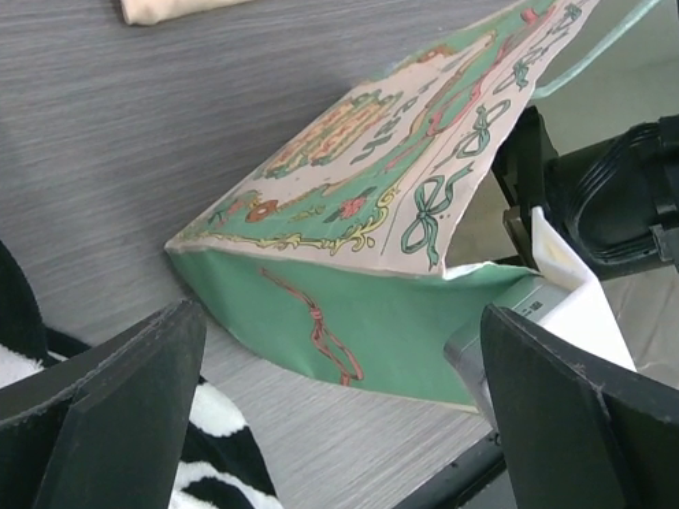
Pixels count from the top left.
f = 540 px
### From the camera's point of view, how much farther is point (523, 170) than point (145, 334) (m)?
around 0.094 m

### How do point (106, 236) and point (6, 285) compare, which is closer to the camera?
point (6, 285)

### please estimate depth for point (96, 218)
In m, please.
around 0.345 m

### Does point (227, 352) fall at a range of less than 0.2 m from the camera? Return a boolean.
false

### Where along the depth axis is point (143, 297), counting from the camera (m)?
around 0.356 m

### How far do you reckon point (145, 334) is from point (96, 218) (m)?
around 0.259 m

